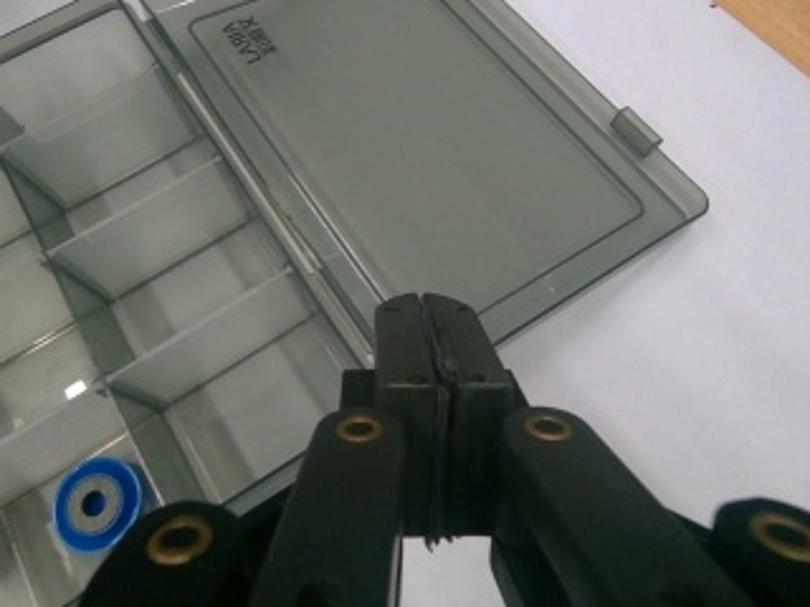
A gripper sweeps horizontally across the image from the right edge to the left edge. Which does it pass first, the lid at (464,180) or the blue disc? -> the lid
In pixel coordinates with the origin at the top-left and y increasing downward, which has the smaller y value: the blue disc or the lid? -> the lid
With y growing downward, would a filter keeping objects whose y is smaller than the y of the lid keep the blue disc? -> no
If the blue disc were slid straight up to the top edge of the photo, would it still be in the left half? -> yes
